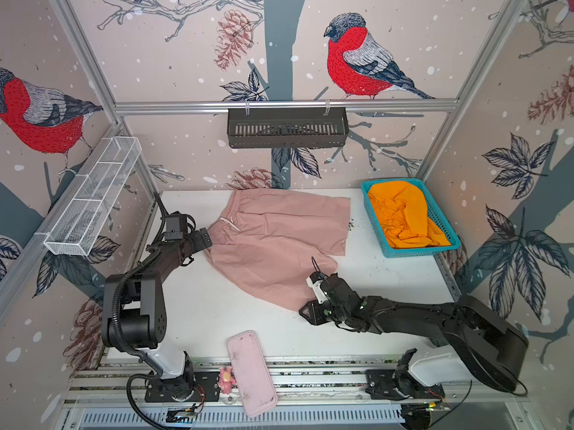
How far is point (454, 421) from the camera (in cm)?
70.1
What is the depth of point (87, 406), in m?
0.72
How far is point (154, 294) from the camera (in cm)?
47.8
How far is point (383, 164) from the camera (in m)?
1.16
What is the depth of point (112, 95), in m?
0.91
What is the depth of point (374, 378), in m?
0.75
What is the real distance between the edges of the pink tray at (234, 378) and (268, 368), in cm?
9.6
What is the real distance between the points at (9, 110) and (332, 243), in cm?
99.0
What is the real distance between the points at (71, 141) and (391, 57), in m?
1.00
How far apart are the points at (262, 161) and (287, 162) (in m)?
0.11
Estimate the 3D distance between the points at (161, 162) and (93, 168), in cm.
36.3
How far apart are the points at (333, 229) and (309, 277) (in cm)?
32.5
